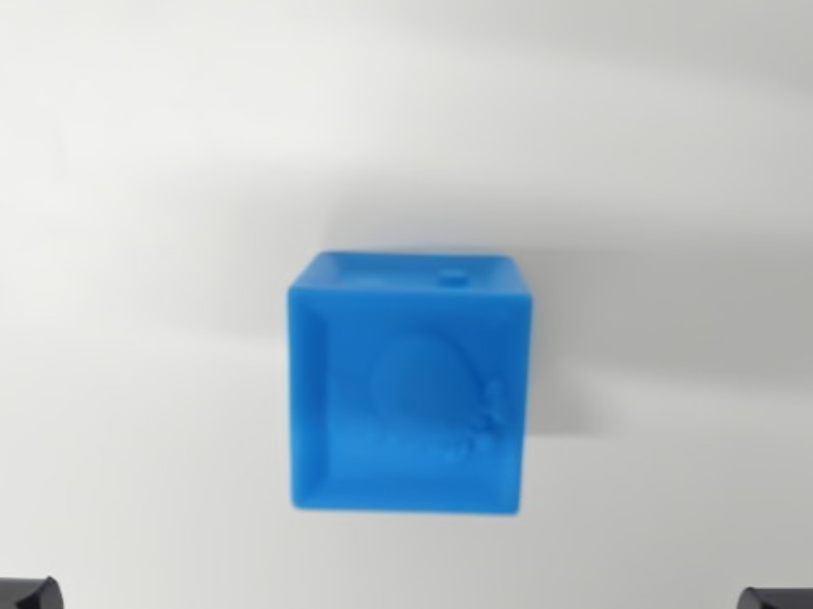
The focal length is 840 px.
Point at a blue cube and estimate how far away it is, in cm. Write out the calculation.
Position in the image: (409, 346)
Endpoints: (290, 379), (526, 385)
Apparent span = sqrt((526 - 290)^2 + (385 - 379)^2) = 236 px
True span ≈ 5.3 cm
Distance from the camera = focal length * true span / apparent span = 840 * 5.3 / 236 = 18.9 cm
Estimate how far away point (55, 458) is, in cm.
25.1
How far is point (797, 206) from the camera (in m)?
0.228
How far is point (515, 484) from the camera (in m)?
0.198
